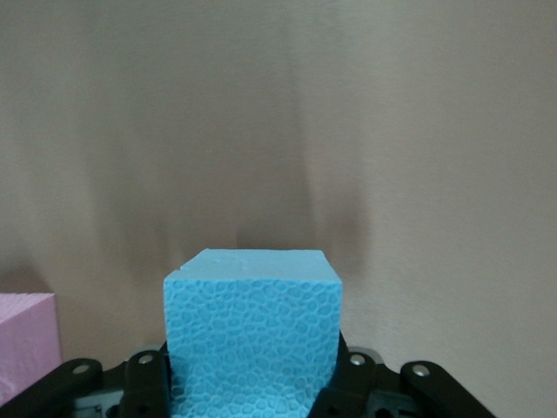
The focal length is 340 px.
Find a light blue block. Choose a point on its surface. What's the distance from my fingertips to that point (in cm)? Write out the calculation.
Where the fingertips would meet: at (260, 340), depth: about 16.4 cm
Light blue block: at (252, 315), depth: about 10.7 cm
Forward = object depth - fingertip depth = 10.7 - 16.4 = -5.7 cm
Right of the fingertips: about 0.1 cm
Down from the fingertips: about -3.0 cm
Total distance = sqrt(forward^2 + right^2 + down^2) = sqrt((-5.7)^2 + 0.1^2 + (-3.0)^2) = 6.4 cm
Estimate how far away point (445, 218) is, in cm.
17.2
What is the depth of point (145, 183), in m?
0.179
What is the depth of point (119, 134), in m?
0.176
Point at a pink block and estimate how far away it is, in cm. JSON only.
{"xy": [30, 339], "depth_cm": 17.4}
